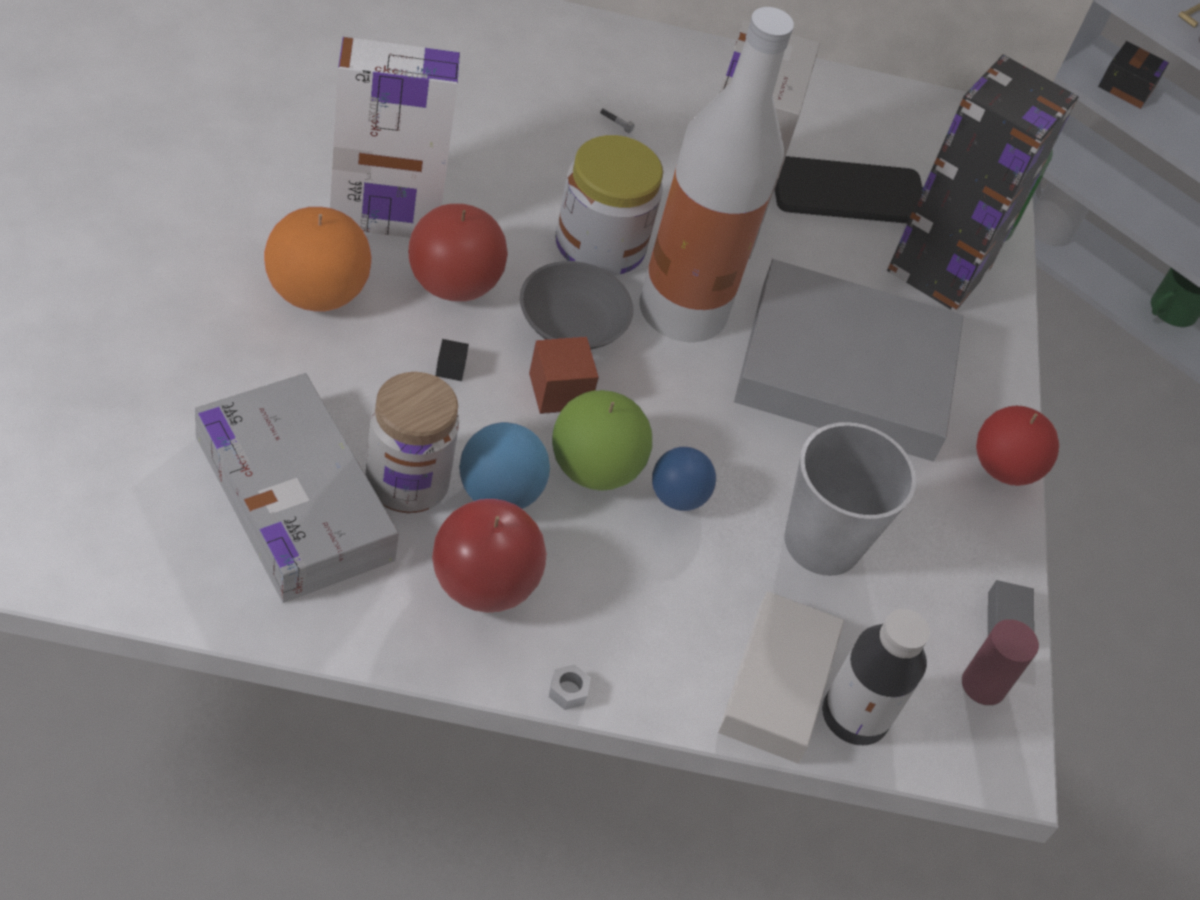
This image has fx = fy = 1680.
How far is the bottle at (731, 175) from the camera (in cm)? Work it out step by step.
Real size ~ 7.4 cm
Edge pixels: (678, 160), (772, 187)
Size in the image = sqrt((772 - 678)**2 + (187 - 160)**2) = 98 px
Depth = focal length * real size / size in the image = 1680 * 7.4 / 98 = 126.9 cm
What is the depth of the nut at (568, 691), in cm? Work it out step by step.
Real size ~ 3.2 cm
Edge pixels: (565, 709), (574, 664)
Size in the image = sqrt((574 - 565)**2 + (709 - 664)**2) = 46 px
Depth = focal length * real size / size in the image = 1680 * 3.2 / 46 = 116.9 cm
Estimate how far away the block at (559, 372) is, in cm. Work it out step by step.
Real size ~ 5.1 cm
Edge pixels: (531, 380), (594, 363)
Size in the image = sqrt((594 - 531)**2 + (380 - 363)**2) = 65 px
Depth = focal length * real size / size in the image = 1680 * 5.1 / 65 = 131.8 cm
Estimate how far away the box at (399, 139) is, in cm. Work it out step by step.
Real size ~ 9.0 cm
Edge pixels: (334, 131), (449, 146)
Size in the image = sqrt((449 - 334)**2 + (146 - 131)**2) = 116 px
Depth = focal length * real size / size in the image = 1680 * 9.0 / 116 = 130.3 cm
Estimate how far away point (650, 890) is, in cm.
200.1
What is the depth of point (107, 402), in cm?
125.0
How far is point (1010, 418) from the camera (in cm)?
131.6
